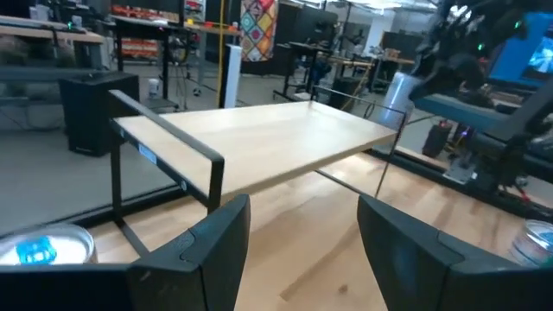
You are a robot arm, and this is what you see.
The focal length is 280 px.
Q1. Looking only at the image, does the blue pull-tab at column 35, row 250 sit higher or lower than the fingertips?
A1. The blue pull-tab at column 35, row 250 is lower in the image.

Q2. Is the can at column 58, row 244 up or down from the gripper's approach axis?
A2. The gripper should go down.

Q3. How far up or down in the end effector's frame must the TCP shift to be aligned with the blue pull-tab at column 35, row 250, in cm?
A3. Move 5 cm down.

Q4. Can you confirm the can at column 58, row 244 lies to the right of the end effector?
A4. no

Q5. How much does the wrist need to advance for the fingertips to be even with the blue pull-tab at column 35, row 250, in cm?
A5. 4 cm in the pointing direction.

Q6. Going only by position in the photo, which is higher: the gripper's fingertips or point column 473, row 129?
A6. In the photo, point column 473, row 129 appears higher than the gripper's fingertips.

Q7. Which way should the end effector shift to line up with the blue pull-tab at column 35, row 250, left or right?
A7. I'd say left.

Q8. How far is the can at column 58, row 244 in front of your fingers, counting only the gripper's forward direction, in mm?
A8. Roughly 43 mm.

